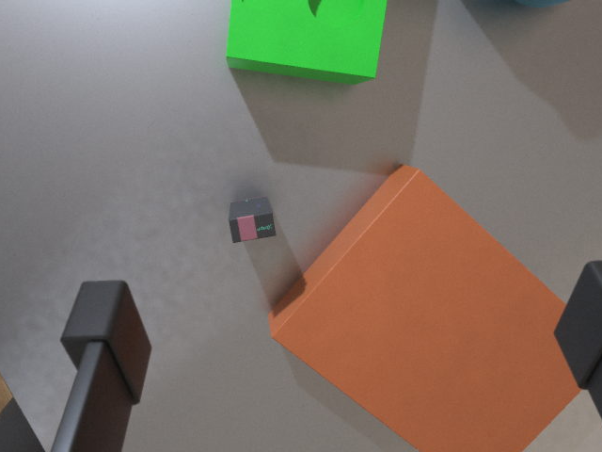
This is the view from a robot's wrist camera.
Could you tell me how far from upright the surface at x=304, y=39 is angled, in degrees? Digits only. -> 90
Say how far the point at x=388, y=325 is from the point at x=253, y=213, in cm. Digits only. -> 15.6
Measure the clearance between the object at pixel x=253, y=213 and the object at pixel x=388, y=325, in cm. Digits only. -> 6.0
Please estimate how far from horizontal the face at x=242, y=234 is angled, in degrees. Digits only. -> 0
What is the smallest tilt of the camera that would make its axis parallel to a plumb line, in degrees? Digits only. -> 13
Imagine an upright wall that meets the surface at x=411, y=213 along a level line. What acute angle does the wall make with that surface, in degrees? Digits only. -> 90
